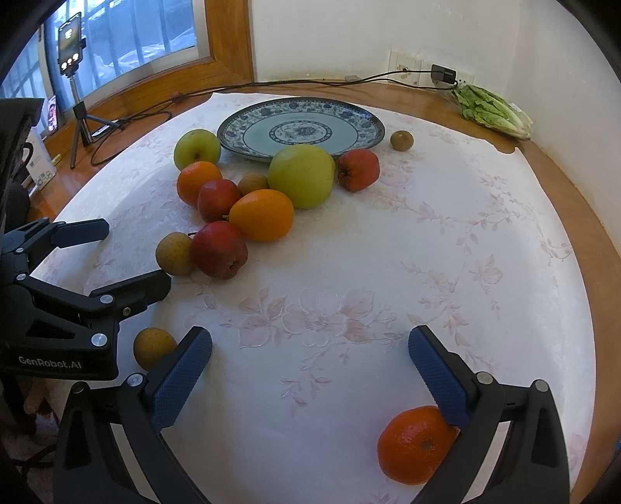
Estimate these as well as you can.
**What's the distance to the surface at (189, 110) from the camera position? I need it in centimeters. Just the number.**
33.0

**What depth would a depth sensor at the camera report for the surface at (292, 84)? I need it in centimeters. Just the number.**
42.1

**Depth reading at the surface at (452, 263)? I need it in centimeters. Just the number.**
13.9

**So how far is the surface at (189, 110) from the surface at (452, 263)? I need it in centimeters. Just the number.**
45.8

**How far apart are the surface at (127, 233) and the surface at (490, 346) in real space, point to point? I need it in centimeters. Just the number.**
27.3

